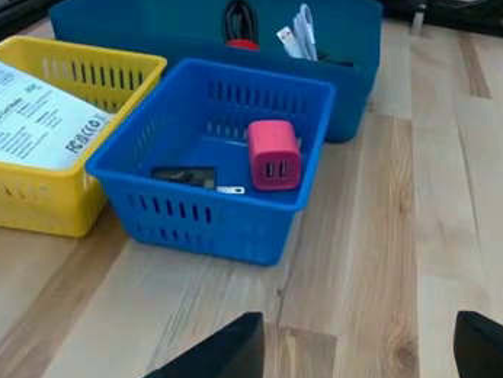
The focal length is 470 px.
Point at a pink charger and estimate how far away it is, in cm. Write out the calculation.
Position in the image: (271, 140)
Opposite edges: (272, 121), (278, 189)
Span in the image = √((278 - 272)² + (189 - 121)²) = 68 px
Actual span ≈ 4.6 cm
Depth = focal length · actual span / span in the image = 470 · 4.6 / 68 = 31.8 cm
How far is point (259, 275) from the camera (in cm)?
27.3
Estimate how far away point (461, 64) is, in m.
0.56
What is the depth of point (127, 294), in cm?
25.1
